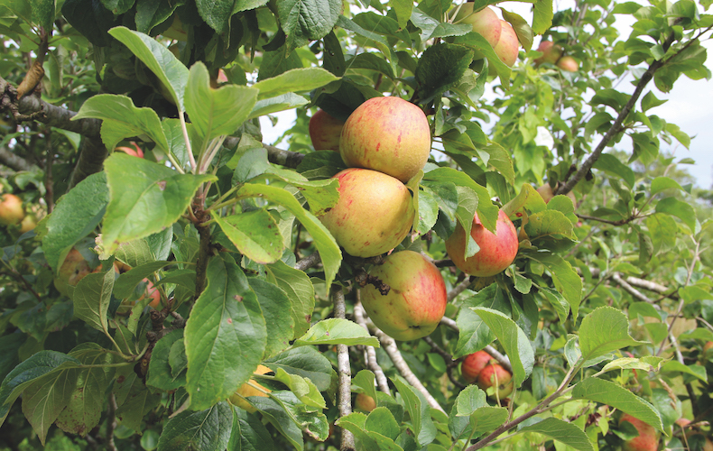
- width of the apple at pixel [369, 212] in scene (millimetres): 69
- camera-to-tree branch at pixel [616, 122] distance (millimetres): 736
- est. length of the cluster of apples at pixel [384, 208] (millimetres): 202
